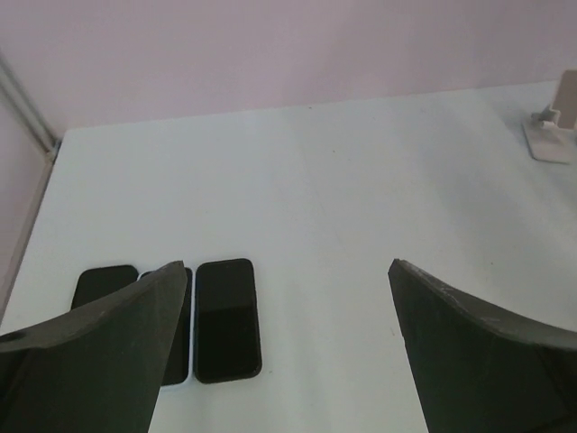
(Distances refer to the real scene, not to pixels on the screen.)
| pixel x=440, y=169 to pixel x=69, y=367 straight line | 60.8cm. |
| range to pixel x=423, y=104 | 70.3cm. |
| depth order pixel x=440, y=169 vs pixel x=450, y=111 - farther | Pixel x=450, y=111. |
